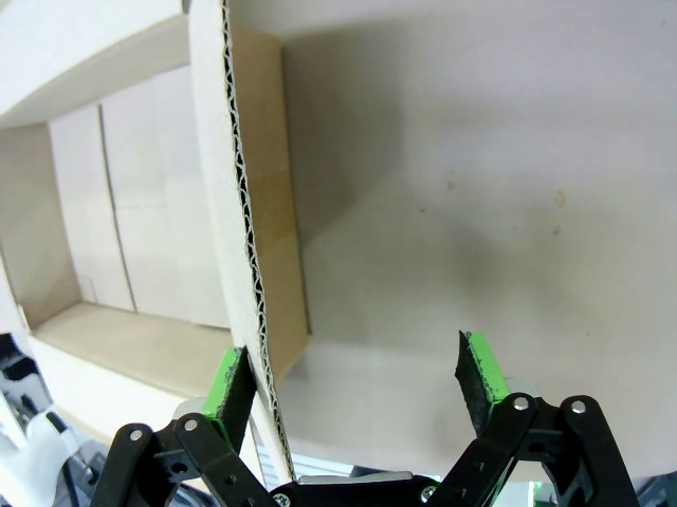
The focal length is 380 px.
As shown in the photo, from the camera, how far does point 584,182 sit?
22.0cm

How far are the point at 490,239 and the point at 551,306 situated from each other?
0.230 feet

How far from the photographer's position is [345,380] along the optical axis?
33.2 cm

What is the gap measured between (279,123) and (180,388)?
207 millimetres

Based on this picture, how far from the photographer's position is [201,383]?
0.842 ft

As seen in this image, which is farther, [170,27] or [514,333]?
[514,333]

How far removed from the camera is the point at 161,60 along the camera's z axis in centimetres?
25.2

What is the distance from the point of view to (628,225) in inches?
8.47

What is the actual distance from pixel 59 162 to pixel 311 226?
36.8cm

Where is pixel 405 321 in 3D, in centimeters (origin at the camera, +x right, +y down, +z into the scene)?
(4.8, 4.8, 29.5)

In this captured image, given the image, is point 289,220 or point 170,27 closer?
point 170,27

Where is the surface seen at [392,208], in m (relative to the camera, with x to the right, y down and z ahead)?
(0.035, -0.037, 0.273)

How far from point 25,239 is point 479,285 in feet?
1.655

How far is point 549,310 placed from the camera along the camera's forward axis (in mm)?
253

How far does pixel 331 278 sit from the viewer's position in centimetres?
30.6

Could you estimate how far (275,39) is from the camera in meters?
0.253

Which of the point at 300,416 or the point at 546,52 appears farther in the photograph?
the point at 300,416

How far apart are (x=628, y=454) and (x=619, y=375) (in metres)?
0.104

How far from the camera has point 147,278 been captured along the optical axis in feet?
1.252

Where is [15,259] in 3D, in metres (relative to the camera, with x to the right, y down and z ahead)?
(-0.400, -0.001, 0.343)

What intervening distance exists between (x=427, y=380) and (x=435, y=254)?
110 mm
